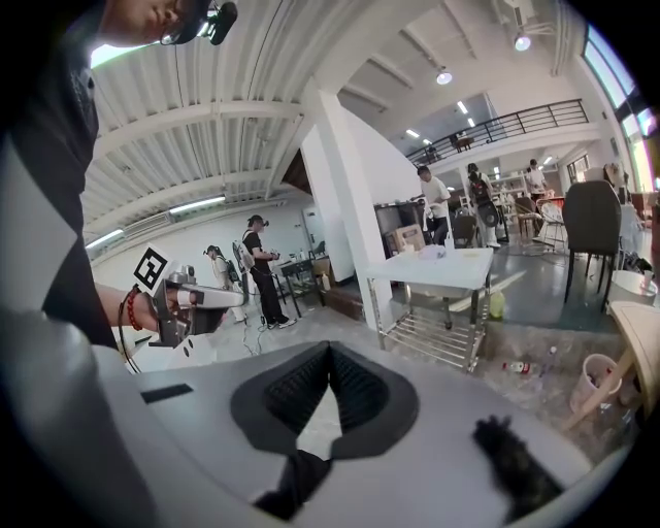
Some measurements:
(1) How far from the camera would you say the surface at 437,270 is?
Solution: 0.71 metres
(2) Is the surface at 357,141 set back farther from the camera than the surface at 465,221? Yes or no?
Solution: yes
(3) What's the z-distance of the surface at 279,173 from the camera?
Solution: 2.85 metres
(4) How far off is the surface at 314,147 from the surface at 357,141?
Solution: 1.13 metres
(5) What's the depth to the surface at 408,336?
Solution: 1.20 metres
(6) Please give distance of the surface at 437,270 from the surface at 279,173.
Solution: 3.28 metres
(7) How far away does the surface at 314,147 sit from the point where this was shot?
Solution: 2.14 metres
